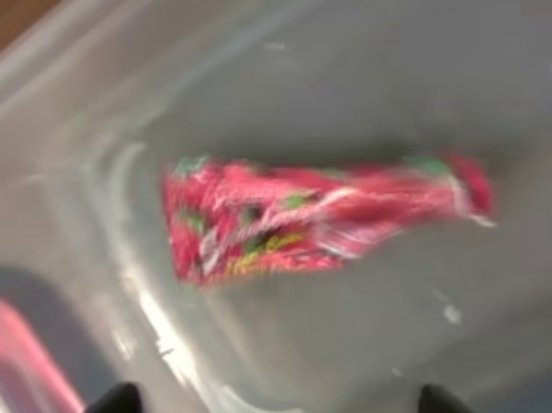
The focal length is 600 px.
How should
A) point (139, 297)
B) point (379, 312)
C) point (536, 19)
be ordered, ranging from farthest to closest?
point (139, 297) → point (379, 312) → point (536, 19)

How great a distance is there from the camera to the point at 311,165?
0.262 meters

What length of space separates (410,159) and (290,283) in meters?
0.076

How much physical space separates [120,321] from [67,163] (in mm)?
81

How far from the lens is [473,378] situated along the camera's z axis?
25.6 centimetres

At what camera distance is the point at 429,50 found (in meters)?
0.246

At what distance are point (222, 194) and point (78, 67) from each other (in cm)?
9.9

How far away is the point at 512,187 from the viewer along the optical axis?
24.4cm

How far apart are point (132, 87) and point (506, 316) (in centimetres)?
19.4

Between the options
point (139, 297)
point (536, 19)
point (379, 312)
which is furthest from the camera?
point (139, 297)

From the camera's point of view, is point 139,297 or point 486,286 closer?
point 486,286

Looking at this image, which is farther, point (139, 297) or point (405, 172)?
point (139, 297)

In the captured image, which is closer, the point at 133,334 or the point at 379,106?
the point at 379,106

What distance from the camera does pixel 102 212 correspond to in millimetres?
287

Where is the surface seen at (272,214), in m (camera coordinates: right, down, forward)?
(-0.001, 0.003, 0.248)

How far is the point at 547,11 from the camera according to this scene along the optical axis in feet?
0.766

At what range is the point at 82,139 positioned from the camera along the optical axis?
28.5cm

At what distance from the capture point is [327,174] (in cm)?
25.3

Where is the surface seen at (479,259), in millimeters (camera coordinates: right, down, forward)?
(85, 22, 250)

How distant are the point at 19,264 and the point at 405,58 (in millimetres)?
212

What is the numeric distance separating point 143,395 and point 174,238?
83 millimetres

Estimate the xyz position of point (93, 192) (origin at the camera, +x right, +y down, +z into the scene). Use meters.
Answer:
(-0.087, -0.007, 0.286)

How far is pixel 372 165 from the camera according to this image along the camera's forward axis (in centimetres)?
25.6
